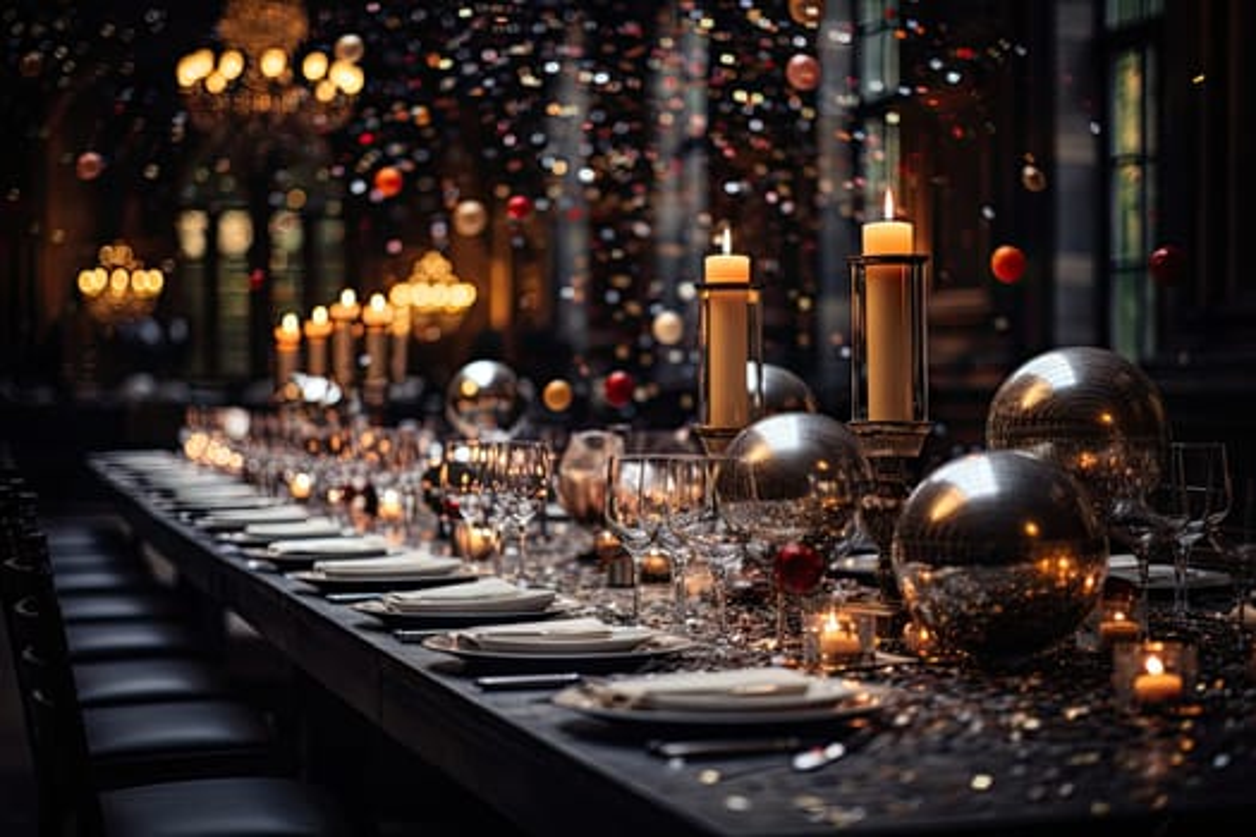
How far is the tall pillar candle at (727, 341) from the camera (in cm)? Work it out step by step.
Endpoints: (728, 225), (727, 431)
Physical span ≈ 30.1 cm
Span in the image = sqrt((728 - 727)^2 + (431 - 225)^2) = 206 px
Focal length ≈ 2050 px
Depth = focal length * physical span / span in the image = 2050 * 30.1 / 206 = 299.5 cm
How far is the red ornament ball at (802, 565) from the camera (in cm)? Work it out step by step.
Endpoints: (772, 567), (826, 567)
Physical span ≈ 6.2 cm
Span in the image = 826 - 772 = 54 px
Depth = focal length * physical span / span in the image = 2050 * 6.2 / 54 = 235.4 cm
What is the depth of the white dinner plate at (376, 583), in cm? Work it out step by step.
Endpoints: (292, 579), (478, 579)
Physical span ≈ 28.3 cm
Span in the image = 478 - 292 = 186 px
Depth = focal length * physical span / span in the image = 2050 * 28.3 / 186 = 311.9 cm
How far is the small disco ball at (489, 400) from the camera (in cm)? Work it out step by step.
Endpoints: (484, 359), (484, 440)
Physical span ≈ 23.0 cm
Span in the image = 440 - 359 = 81 px
Depth = focal length * physical span / span in the image = 2050 * 23.0 / 81 = 582.1 cm
